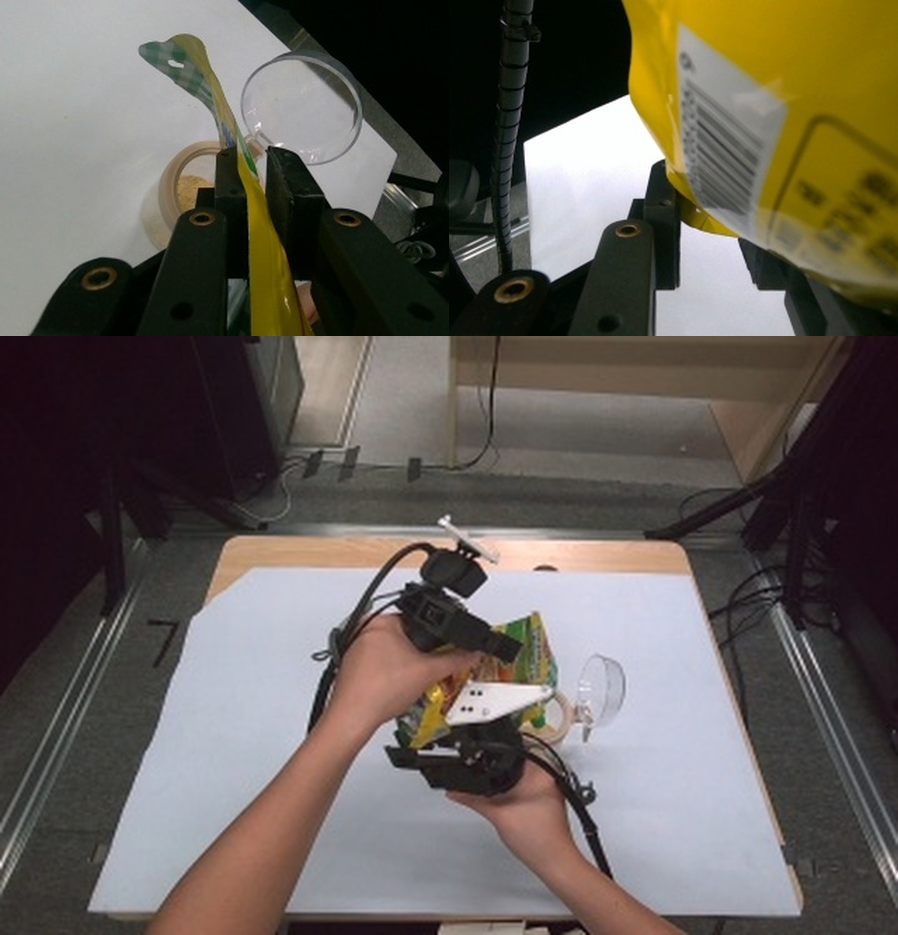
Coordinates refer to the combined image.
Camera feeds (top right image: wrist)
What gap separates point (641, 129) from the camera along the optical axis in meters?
0.36

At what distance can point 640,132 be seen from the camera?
1.174 ft

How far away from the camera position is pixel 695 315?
0.20 m

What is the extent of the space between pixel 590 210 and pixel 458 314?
0.21 meters

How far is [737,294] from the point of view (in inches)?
8.02

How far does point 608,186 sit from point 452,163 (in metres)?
0.15

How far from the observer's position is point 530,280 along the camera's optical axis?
0.06 meters

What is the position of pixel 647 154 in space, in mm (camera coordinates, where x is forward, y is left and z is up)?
(328, 27, 14)

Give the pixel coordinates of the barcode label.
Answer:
(723, 153)

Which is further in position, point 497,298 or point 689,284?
point 689,284

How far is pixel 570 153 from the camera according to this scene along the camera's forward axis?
14.51 inches

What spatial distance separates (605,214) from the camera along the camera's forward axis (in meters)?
0.29

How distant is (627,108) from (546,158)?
0.12 meters

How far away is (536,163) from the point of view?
375 millimetres

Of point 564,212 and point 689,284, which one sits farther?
point 564,212

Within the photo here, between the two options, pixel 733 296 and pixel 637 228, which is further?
pixel 733 296

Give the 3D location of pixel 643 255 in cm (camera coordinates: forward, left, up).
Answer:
(6.8, 0.7, -1.9)
